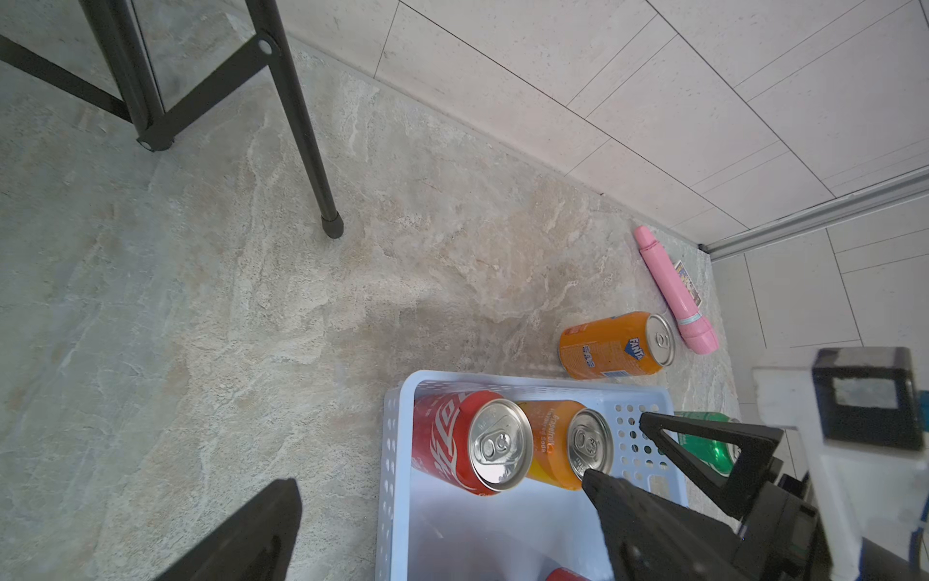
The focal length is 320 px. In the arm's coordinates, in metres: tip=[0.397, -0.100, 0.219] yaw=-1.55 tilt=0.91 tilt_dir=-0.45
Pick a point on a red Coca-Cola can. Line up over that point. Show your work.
Red Coca-Cola can: at (472, 432)
Spot straight below the gripper: (324, 444)
Error right in the picture ≈ 0.068 m
Error up in the picture ≈ 0.010 m
Picture right, in the arm's axes = (cos(yaw), sin(yaw)) = (cos(-1.55), sin(-1.55)) = (0.021, -1.000)
Picture up, in the arm's axes = (-sin(yaw), cos(yaw)) = (1.000, 0.021)
Move = error right × picture right + error up × picture up = 0.068 × (0.021, -1.000) + 0.010 × (1.000, 0.021) = (0.011, -0.068) m
Goal = tip + move = (0.397, -0.100) + (0.011, -0.068) = (0.408, -0.168) m
Length of the move = √(0.011² + (-0.068)²) = 0.069 m
Lined up already (within 0.02 m)? 0.069 ≥ 0.02, so no
